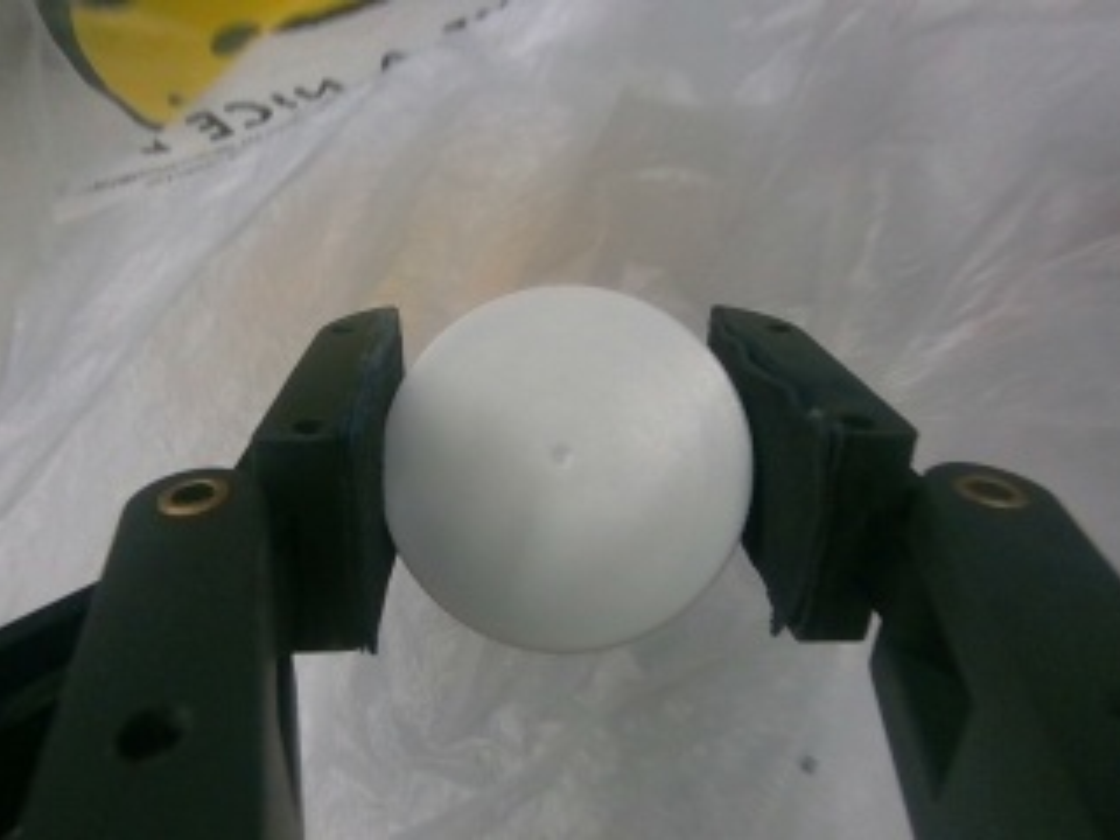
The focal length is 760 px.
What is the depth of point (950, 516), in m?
0.07
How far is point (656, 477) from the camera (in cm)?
8.2
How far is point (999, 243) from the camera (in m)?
0.19
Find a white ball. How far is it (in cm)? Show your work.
Pixel: (568, 442)
Opposite edges: (386, 469), (750, 469)
Size in the image = 750 − 386 = 364 px
Physical size ≈ 4.1 cm
Depth = focal length × physical size ÷ size in the image = 760 × 4.1 ÷ 364 = 8.6 cm
